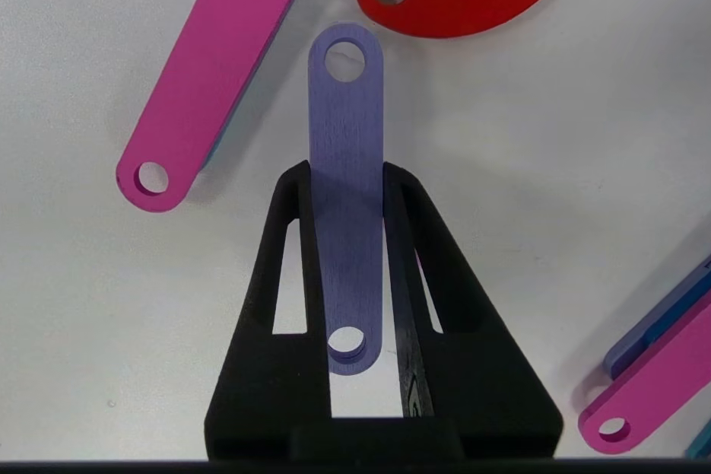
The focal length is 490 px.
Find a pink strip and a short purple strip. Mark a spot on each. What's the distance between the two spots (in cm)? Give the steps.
Pink strip: at (215, 64), depth ≈ 12.5 cm
Short purple strip: at (345, 192), depth ≈ 11.9 cm
Offset in the image plane ≈ 4.6 cm
Depth offset = 12.5 − 11.9 = 0.6 cm
Total distance = √(offset in the image plane² + depth offset²) = √(4.6² + 0.6²) = 4.6 cm
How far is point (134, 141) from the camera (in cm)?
13.3
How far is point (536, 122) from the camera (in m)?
0.136
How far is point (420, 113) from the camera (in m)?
0.137
